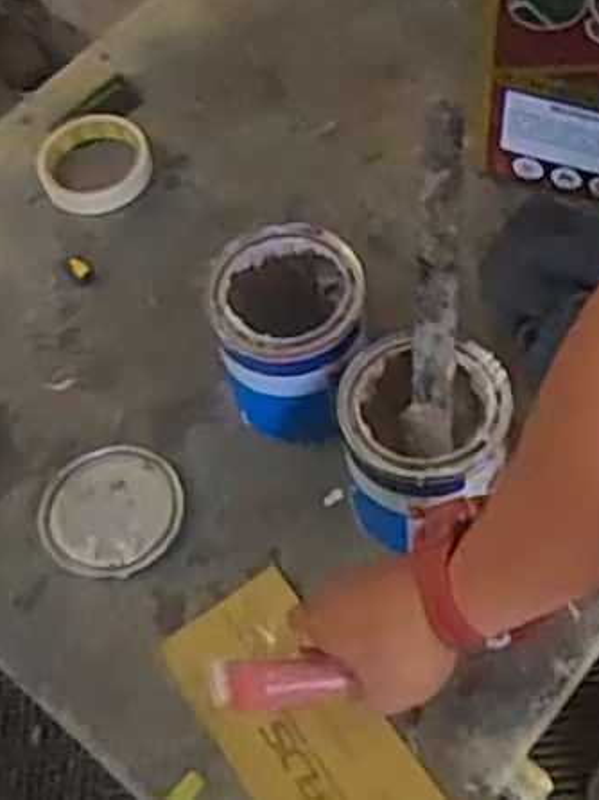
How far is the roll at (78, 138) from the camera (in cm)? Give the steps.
Opposite edges: (34, 164), (154, 164)
True span ≈ 10.2 cm
Apparent span = 154 − 34 = 120 px
Focal length ≈ 1100 px
Depth = focal length × true span / apparent span = 1100 × 10.2 / 120 = 93.5 cm
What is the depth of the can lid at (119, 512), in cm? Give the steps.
Opposite edges: (36, 512), (185, 512)
True span ≈ 10.4 cm
Apparent span = 185 − 36 = 149 px
Depth = focal length × true span / apparent span = 1100 × 10.4 / 149 = 76.8 cm
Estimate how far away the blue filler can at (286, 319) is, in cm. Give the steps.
Opposite edges: (286, 222), (286, 441)
True span ≈ 15.4 cm
Apparent span = 441 − 222 = 219 px
Depth = focal length × true span / apparent span = 1100 × 15.4 / 219 = 77.4 cm
